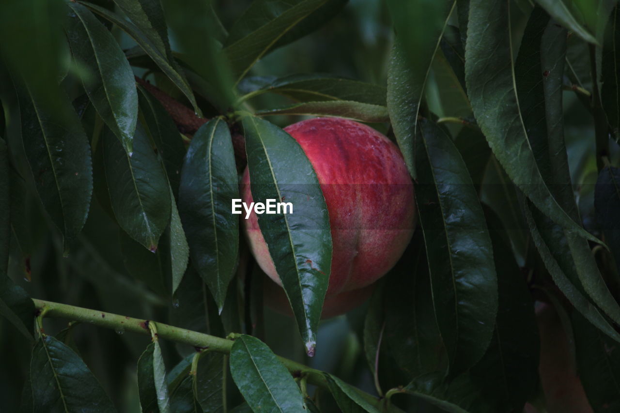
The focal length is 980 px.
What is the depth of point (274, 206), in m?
0.37
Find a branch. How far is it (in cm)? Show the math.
Location: (174, 335)
Endpoints: (35, 300), (379, 402)
Size in pixels = √((379 - 35)² + (402 - 300)²) = 359 px
Actual size ≈ 13.5 cm
Depth = focal length · actual size / size in pixels = 980 · 13.5 / 359 = 36.9 cm
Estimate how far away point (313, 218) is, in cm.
36.5
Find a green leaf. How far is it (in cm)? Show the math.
Location: (454, 249)
Endpoints: (430, 121), (473, 362)
Size in pixels = √((473 - 430)² + (362 - 121)²) = 245 px
Actual size ≈ 9.8 cm
Depth = focal length · actual size / size in pixels = 980 · 9.8 / 245 = 39.2 cm
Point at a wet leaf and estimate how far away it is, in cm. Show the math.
Location: (295, 228)
Endpoints: (267, 122), (314, 351)
Size in pixels = √((314 - 267)² + (351 - 122)²) = 234 px
Actual size ≈ 8.7 cm
Depth = focal length · actual size / size in pixels = 980 · 8.7 / 234 = 36.4 cm
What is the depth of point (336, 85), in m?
0.46
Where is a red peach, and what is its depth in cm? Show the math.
Location: (351, 201)
Endpoints: (342, 119), (344, 306)
Size in pixels = √((344 - 342)² + (306 - 119)²) = 187 px
Actual size ≈ 7.6 cm
Depth = focal length · actual size / size in pixels = 980 · 7.6 / 187 = 39.8 cm
